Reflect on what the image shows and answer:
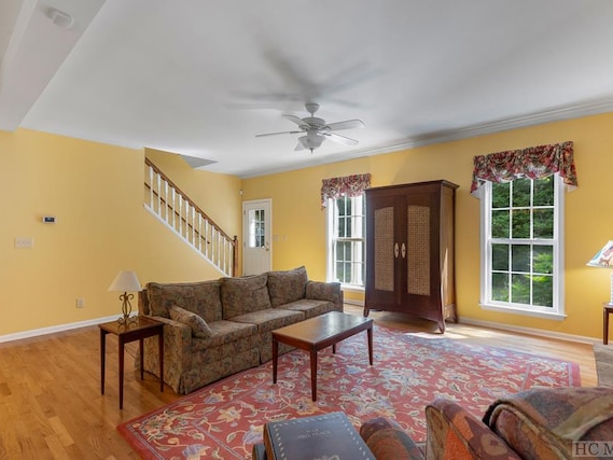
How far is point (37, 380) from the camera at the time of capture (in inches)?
112

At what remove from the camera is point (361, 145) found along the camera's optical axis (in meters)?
5.31

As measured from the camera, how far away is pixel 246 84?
10.0 feet

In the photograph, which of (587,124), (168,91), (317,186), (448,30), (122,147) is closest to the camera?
(448,30)

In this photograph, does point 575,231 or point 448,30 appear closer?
point 448,30

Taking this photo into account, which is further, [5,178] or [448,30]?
[5,178]

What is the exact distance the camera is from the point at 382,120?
13.4 feet

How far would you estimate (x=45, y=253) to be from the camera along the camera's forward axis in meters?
4.23

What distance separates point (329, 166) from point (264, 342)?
12.2ft

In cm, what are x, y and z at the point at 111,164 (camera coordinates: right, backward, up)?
(-292, -485, 98)

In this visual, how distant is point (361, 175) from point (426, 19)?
11.3ft

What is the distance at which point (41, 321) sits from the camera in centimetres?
417

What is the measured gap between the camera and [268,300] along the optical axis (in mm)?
3960

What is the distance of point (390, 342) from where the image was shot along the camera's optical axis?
3917mm

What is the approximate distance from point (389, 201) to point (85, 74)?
377 centimetres

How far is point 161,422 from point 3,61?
311 centimetres

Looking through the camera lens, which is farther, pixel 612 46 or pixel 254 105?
pixel 254 105

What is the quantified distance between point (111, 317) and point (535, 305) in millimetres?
5808

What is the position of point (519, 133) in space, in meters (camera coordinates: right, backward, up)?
(2.68, -4.21, 1.22)

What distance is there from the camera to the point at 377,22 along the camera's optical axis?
7.26ft

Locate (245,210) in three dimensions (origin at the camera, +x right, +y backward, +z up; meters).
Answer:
(-1.42, -7.52, 0.44)

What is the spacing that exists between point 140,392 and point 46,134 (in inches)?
144

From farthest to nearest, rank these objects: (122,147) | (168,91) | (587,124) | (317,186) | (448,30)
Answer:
(317,186) → (122,147) → (587,124) → (168,91) → (448,30)
